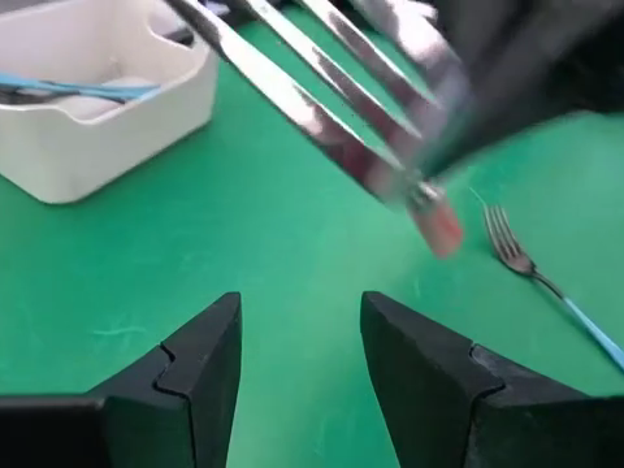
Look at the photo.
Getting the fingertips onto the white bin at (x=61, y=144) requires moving 141 mm to the left, 20 mm up and 176 mm forward.
